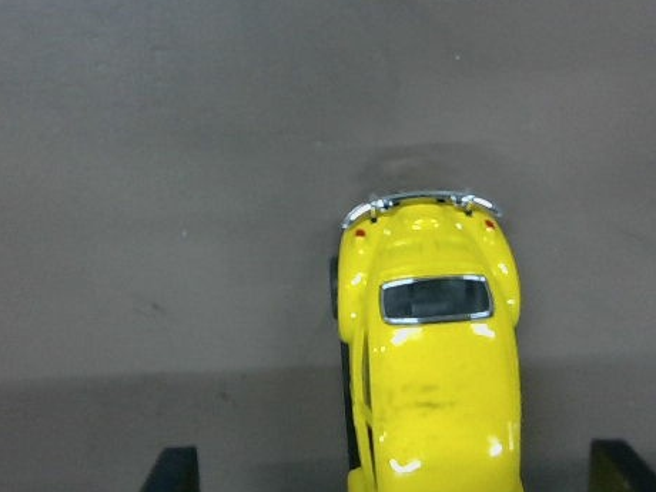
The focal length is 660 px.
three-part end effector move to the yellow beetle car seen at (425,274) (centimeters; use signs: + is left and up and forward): [-1, 5, 0]
